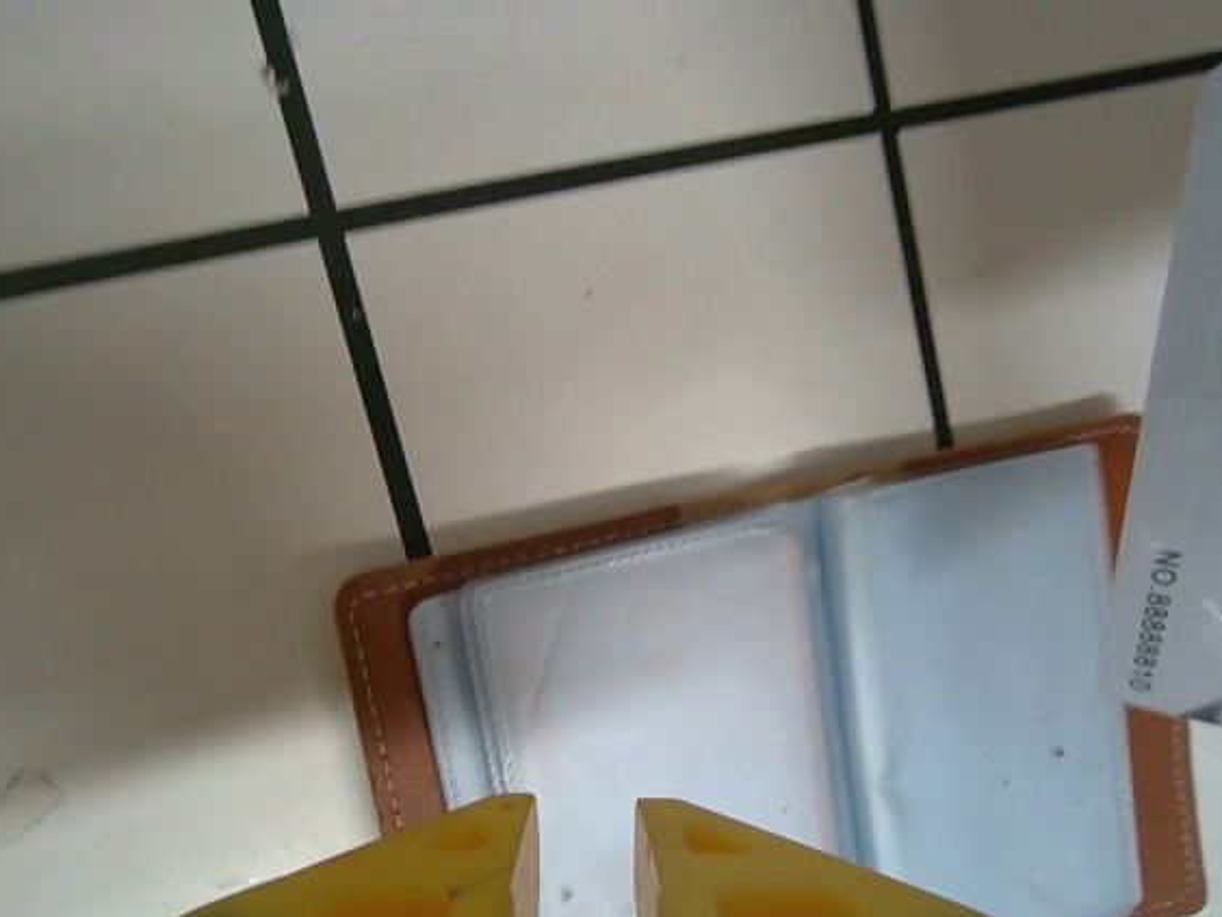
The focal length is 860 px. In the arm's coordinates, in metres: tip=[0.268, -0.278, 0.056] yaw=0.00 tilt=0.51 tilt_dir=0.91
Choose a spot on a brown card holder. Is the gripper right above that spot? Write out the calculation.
Brown card holder: pixel (378, 601)
Spot straight below the gripper: (504, 737)
Error right in the picture: about -0.018 m
Error up in the picture: about 0.021 m
Picture right, in the arm's axes = (cos(yaw), sin(yaw)) = (cos(0.00), sin(0.00)) = (1.000, 0.000)
Picture up, in the arm's axes = (-sin(yaw), cos(yaw)) = (0.000, 1.000)
Move = error right * picture right + error up * picture up = -0.018 * (1.000, 0.000) + 0.021 * (0.000, 1.000) = (-0.018, 0.021) m
Target = tip + move = (0.268, -0.278) + (-0.018, 0.021) = (0.250, -0.257) m
Length of the move = sqrt((-0.018)^2 + 0.021^2) = 0.028 m
Lined up (within 0.02 m)? 0.028 >= 0.02, so no
